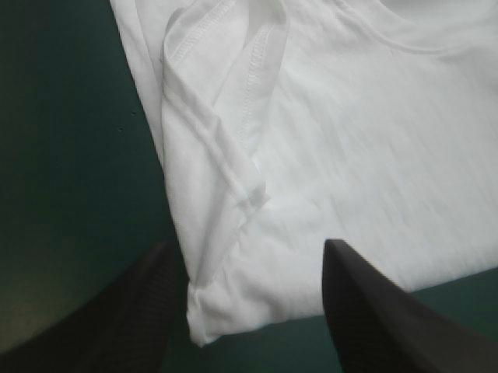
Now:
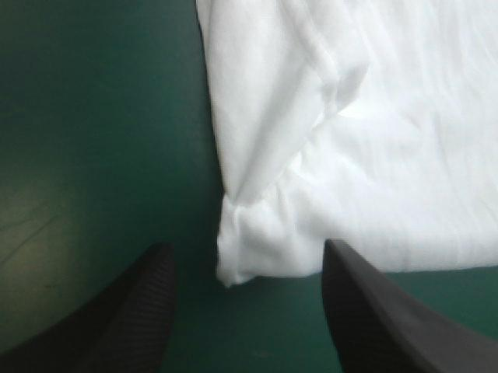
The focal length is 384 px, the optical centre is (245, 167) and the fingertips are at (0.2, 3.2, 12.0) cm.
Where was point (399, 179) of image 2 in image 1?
[312, 246]
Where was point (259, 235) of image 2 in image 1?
[214, 307]
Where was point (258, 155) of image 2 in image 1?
[205, 252]
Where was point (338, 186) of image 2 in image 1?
[267, 260]
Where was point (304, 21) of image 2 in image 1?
[221, 163]
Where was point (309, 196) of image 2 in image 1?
[245, 273]
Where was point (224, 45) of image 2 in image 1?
[175, 182]
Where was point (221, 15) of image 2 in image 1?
[170, 163]
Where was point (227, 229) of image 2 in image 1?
[192, 306]
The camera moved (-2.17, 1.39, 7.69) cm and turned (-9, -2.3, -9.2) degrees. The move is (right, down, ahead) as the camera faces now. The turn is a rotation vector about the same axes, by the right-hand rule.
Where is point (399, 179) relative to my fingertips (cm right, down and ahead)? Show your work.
Same point in image 1: (312, 246)
Lens distortion: small
Corrected for the turn = (312, 246) rotated by (9, 2.3, 9.2) degrees = (318, 196)
Parallax in x = 318 - 399 = -81 px
Pixels from centre = 318 - 245 = 73 px
Depth = (focal length * move right - pixels from centre * move ahead) / parallax = (384 * (-2.17) - 73 * 7.69) / (-81) = (-833.28 - 561.37) / (-81) = -1394.65 / (-81) = 17.2 cm
Right of the camera = (x - centre x) * depth / focal length = (399 - 245) * 17.2 / 384 = 6.9 cm
Down from the camera = (y - centre y) * depth / focal length = (179 - 167) * 17.2 / 384 = 0.5 cm
From the fingertips = (right, down, depth) - fingertips = (6.9, 0.5, 17.2) - (0.2, 3.2, 12.0) = (6.7, -2.7, 5.2) cm
Would closing now pinch that exact spot? no
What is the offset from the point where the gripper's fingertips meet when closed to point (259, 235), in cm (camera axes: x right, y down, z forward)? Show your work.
Same point in image 1: (214, 307)
Lens distortion: small
Corrected for the turn = (214, 307) rotated by (9, 2.3, 9.2) degrees = (214, 237)
Parallax in x = 214 - 259 = -45 px
Pixels from centre = 214 - 245 = -31 px
Depth = (focal length * move right - pixels from centre * move ahead) / parallax = (384 * (-2.17) - (-31) * 7.69) / (-45) = (-833.28 - (-238.39)) / (-45) = -594.89 / (-45) = 13.2 cm
Right of the camera = (x - centre x) * depth / focal length = (259 - 245) * 13.2 / 384 = 0.5 cm
Down from the camera = (y - centre y) * depth / focal length = (235 - 167) * 13.2 / 384 = 2.3 cm
From the fingertips = (right, down, depth) - fingertips = (0.5, 2.3, 13.2) - (0.2, 3.2, 12.0) = (0.3, -0.9, 1.2) cm
Would closing now pinch that exact spot? maybe
